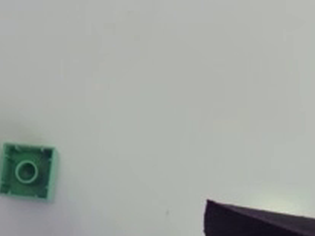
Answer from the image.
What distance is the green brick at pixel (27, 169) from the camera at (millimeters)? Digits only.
194
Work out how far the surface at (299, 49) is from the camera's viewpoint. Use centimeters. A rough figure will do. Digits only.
27
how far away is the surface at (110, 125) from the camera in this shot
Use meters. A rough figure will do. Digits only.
0.22
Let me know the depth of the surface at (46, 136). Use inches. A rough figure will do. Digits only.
9
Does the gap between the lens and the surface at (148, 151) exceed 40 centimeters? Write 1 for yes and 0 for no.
0
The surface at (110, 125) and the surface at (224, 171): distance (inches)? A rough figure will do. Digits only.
3
